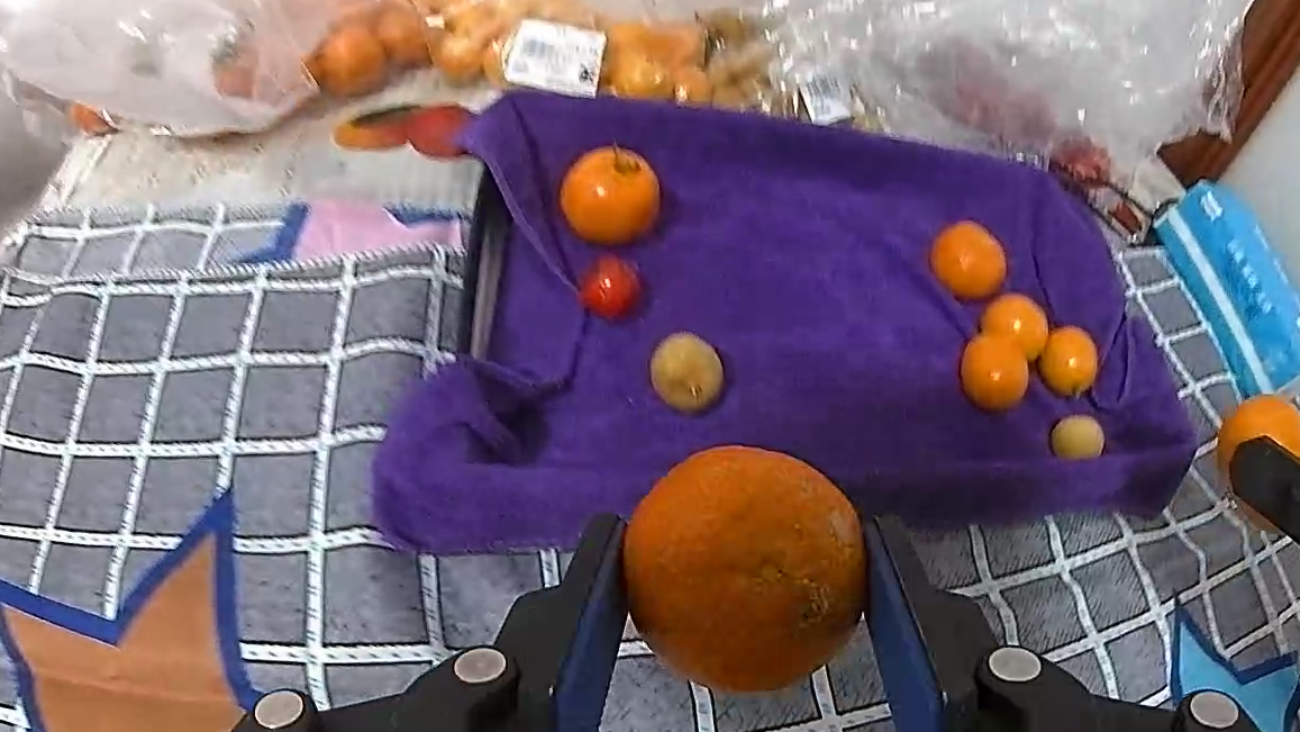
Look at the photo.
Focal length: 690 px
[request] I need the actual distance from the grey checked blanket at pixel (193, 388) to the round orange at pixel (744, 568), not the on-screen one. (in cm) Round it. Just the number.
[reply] 24
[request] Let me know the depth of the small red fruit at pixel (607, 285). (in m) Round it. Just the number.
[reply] 0.27
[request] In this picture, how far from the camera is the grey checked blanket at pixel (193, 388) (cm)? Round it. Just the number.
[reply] 21
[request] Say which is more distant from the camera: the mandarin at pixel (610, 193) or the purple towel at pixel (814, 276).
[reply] purple towel
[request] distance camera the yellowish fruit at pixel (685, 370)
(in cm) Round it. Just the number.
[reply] 25
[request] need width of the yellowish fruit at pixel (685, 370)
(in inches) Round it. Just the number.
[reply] 1
